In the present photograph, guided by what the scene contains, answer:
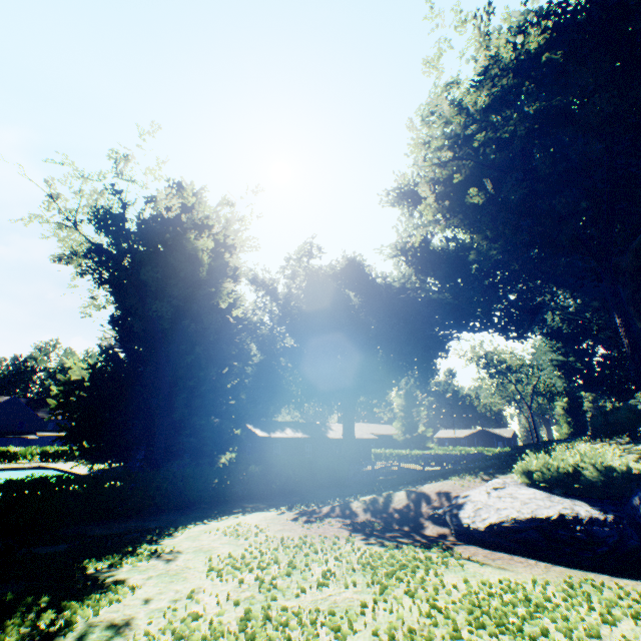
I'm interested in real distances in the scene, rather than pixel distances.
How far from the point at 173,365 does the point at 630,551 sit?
23081mm

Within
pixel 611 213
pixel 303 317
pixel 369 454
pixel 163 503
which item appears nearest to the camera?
pixel 163 503

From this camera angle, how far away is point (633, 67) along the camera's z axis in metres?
15.4

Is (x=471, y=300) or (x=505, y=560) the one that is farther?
(x=471, y=300)

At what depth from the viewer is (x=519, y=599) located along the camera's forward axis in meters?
5.17

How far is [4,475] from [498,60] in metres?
55.2

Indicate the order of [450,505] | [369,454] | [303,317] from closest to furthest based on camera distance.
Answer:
[450,505] < [303,317] < [369,454]

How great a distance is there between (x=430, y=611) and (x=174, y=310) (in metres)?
21.8

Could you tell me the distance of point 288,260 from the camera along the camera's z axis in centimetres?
4144

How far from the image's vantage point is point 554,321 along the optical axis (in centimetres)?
3288

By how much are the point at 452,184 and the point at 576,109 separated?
849 centimetres

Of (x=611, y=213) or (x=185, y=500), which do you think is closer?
(x=185, y=500)

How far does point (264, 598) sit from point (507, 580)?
4.47 meters

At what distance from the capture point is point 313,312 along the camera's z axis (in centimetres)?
3934

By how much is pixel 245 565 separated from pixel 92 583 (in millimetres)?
2649

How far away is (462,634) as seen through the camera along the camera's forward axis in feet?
14.1

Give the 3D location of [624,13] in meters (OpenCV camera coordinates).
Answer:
(14.40, -14.54, 15.18)

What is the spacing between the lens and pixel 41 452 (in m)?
43.1

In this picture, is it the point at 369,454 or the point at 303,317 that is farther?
the point at 369,454

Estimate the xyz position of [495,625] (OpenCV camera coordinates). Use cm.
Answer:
(244, 426, 447)

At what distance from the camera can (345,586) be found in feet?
18.4

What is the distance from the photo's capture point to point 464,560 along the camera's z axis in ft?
22.9

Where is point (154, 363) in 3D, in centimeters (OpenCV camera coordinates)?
(-1107, 284, 2141)
